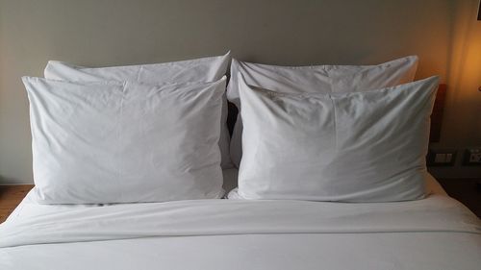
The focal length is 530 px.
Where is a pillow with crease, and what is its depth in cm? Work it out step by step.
Pixel: (335, 144)
Endpoints: (244, 150), (427, 136)
Size in the image = sqrt((427 - 244)**2 + (150 - 136)**2) = 184 px
Actual size ~ 65.0 cm
Depth = focal length * actual size / size in the image = 530 * 65.0 / 184 = 187.2 cm
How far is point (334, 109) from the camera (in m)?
1.867
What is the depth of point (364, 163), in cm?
184.0
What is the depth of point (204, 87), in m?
1.961
